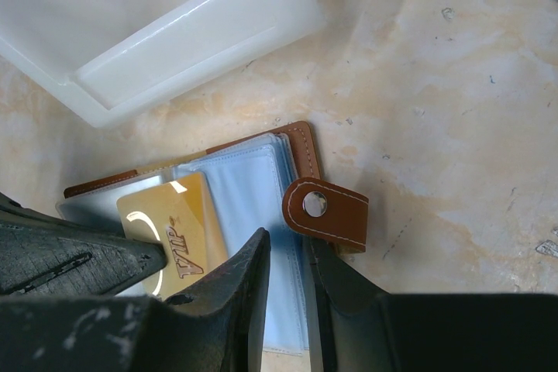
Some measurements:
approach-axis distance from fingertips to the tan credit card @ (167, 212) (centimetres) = 2
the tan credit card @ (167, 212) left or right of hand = left
